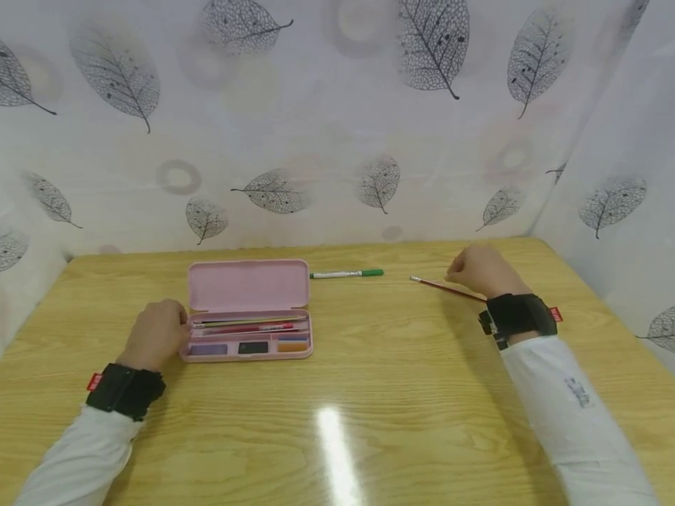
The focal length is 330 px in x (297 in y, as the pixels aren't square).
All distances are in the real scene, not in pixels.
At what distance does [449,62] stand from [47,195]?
678mm

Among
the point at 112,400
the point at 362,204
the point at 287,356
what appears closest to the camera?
the point at 112,400

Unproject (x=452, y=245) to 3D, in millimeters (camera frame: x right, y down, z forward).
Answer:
(240, -18, 724)

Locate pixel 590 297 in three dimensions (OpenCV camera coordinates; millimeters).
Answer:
(453, 89, 641)

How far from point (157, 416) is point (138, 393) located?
0.094 metres

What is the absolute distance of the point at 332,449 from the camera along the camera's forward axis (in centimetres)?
40.8

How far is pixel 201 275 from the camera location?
540 mm

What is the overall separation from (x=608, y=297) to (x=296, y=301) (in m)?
0.549

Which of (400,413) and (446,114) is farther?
(446,114)

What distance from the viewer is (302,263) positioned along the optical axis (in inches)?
22.01

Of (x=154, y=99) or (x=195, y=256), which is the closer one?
(x=154, y=99)

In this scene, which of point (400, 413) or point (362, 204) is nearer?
point (400, 413)

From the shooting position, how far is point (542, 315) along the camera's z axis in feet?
1.377

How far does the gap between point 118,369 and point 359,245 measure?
19.25 inches

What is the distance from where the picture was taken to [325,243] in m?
0.709

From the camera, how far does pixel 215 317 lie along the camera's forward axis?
1.759ft

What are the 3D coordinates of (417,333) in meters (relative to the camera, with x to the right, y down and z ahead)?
(0.130, 0.145, 0.557)

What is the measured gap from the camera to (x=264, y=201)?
1.977ft

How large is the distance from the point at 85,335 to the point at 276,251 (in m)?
0.368

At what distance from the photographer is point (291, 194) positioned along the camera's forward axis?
23.64 inches

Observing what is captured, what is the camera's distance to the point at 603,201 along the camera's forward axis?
620 millimetres

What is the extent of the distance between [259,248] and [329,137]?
0.971 ft

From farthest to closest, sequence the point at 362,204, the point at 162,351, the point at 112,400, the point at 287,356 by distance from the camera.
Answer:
the point at 362,204 > the point at 287,356 > the point at 162,351 > the point at 112,400
